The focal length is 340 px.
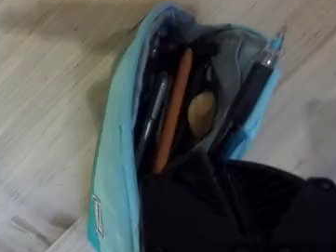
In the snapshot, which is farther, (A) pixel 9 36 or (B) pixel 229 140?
(A) pixel 9 36

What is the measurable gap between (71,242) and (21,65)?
17.2 cm

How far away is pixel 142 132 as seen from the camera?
0.28 meters

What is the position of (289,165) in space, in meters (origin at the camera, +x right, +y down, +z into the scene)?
(0.121, 0.040, 0.353)

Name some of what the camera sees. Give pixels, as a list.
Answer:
- pouch (118, 165)

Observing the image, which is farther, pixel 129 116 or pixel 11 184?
pixel 11 184

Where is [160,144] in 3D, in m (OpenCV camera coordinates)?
(-0.007, 0.016, 0.285)

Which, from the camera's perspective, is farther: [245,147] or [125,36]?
[125,36]

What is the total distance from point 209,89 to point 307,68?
0.366 feet

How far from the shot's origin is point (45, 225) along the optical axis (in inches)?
12.22

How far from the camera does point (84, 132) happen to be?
30.9 centimetres

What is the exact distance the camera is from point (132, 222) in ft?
0.75

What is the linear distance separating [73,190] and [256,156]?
0.598 ft

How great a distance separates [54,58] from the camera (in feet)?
0.98

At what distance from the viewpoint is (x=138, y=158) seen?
0.28 m

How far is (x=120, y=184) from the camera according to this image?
23.7 cm

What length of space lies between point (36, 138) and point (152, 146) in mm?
108

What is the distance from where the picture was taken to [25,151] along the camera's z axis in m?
0.30
